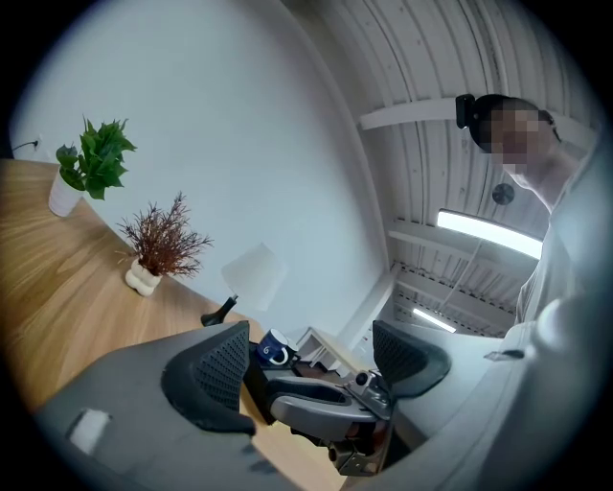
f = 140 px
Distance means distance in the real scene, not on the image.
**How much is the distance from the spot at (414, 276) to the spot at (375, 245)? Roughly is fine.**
1.5 m.

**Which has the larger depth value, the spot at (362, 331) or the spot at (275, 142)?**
The spot at (362, 331).

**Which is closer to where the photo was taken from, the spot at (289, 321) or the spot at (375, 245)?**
The spot at (289, 321).

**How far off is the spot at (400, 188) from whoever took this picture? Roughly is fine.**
1.8 m.

